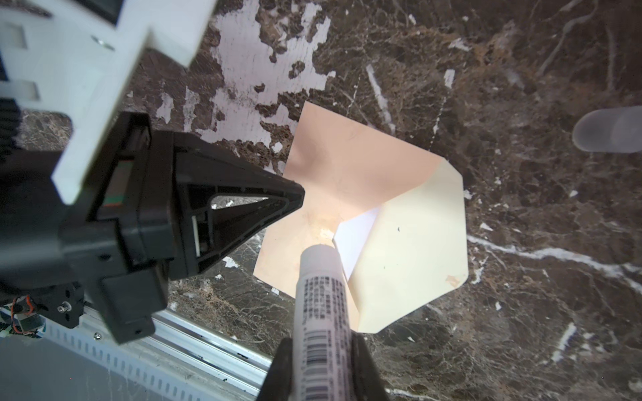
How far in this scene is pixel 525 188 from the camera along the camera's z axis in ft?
0.554

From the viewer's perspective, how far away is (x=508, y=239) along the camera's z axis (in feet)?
0.590

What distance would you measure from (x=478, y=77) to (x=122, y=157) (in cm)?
21.4

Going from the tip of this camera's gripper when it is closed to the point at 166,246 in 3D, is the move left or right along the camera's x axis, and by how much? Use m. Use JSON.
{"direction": "left", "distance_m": 0.054}

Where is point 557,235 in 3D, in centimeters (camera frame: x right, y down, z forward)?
(18.4, 2.5, 17.3)

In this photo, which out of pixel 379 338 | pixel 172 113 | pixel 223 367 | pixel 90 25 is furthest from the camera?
pixel 223 367

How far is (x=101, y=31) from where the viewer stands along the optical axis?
0.214 feet

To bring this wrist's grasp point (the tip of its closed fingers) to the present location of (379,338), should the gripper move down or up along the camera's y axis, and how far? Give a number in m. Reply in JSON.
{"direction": "down", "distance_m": 0.077}

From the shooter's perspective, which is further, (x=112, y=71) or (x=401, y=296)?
(x=401, y=296)

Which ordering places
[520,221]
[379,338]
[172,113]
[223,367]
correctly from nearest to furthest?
[520,221]
[172,113]
[379,338]
[223,367]

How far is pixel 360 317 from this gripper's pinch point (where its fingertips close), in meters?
0.143

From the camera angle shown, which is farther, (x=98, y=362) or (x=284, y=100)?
(x=98, y=362)

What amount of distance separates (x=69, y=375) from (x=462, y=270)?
0.518 metres

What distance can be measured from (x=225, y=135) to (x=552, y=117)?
0.247 metres

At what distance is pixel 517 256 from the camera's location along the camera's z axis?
182 millimetres

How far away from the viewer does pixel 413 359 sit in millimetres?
222

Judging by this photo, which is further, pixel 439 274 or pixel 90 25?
pixel 439 274

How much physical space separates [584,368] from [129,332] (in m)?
0.338

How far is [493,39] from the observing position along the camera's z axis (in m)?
0.150

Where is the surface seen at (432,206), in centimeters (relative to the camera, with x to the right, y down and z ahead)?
(9.2, 0.4, 18.2)

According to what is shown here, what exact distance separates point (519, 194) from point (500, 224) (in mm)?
24

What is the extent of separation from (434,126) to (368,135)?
0.049 m

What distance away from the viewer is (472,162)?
6.72 inches

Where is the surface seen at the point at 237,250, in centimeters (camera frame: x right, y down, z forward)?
(-8.2, 4.6, 22.5)

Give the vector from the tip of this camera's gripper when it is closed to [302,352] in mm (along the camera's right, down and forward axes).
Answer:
(-5, 1, -13)

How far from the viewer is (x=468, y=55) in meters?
0.155

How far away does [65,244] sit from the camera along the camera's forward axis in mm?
65
